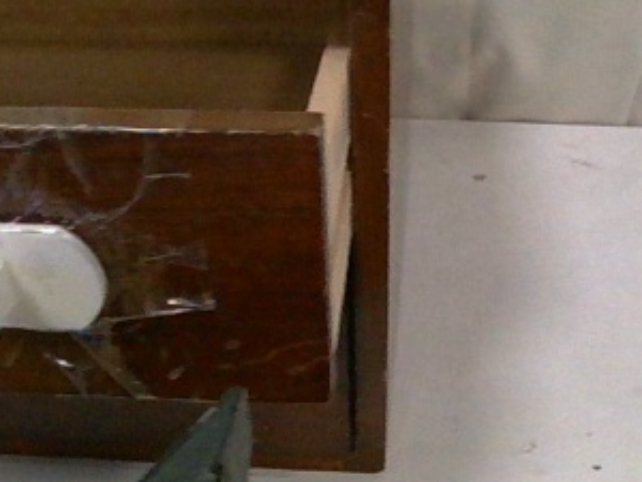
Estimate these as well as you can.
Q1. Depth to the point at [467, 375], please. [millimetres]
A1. approximately 417 mm

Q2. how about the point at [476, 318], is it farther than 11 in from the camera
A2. yep

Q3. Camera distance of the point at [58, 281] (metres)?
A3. approximately 0.205 m

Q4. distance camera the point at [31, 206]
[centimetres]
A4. approximately 19.9 cm

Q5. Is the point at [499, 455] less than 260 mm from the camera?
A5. nope

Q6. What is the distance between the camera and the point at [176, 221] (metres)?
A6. approximately 0.197 m

